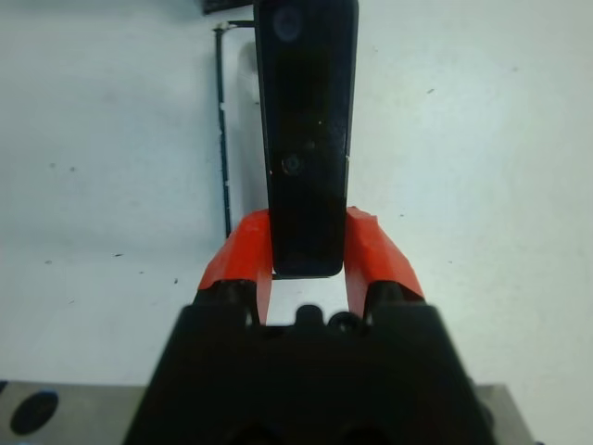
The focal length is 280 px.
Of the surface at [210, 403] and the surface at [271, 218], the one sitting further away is the surface at [271, 218].
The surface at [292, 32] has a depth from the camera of 0.083 m.
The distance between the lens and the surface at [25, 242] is 0.137 m.
